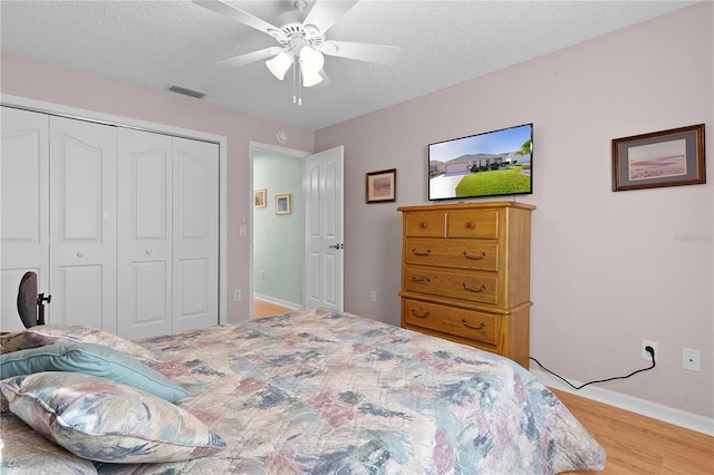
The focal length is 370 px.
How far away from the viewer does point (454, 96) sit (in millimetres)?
3359

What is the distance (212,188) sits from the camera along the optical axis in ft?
13.1

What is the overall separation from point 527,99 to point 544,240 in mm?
1095

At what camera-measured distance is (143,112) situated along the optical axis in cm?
351

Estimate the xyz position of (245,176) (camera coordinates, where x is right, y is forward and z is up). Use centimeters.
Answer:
(-125, 421, 68)

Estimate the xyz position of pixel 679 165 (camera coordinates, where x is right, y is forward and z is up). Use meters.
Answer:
(1.92, 2.23, 0.43)

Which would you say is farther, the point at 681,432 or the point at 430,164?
the point at 430,164

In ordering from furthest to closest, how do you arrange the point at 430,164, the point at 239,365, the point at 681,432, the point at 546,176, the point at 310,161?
the point at 310,161 → the point at 430,164 → the point at 546,176 → the point at 681,432 → the point at 239,365

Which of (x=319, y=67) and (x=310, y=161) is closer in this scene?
(x=319, y=67)

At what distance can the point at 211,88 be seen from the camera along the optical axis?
11.5 ft

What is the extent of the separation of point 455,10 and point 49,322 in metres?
3.80

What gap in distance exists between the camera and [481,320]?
2.62m

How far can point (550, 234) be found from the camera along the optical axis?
2.79 metres

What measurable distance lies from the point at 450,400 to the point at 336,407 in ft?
1.21

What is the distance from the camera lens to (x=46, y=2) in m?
2.22

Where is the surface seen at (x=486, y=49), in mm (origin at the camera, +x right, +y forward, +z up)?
(938, 2701, 1357)

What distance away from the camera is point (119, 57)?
9.49ft

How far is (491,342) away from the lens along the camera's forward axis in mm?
2572

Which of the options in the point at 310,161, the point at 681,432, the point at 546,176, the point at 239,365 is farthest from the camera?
the point at 310,161

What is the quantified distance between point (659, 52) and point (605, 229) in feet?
3.67

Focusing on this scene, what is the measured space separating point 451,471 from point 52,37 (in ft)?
11.5

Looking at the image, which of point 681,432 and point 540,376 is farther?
point 540,376

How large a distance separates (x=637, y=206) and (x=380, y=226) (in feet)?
7.42
